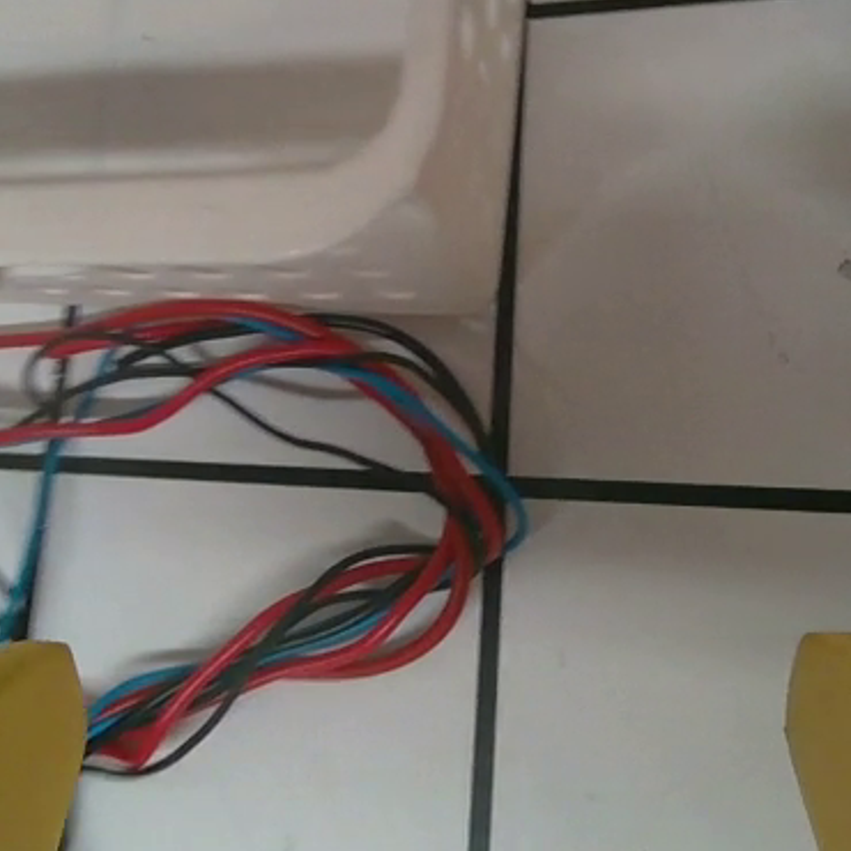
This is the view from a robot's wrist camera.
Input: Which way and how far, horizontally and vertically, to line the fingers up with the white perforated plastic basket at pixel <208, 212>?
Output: 26 mm to the left and 39 mm up, then it's aligned.
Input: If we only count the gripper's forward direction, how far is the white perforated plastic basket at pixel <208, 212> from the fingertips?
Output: 34 mm forward.
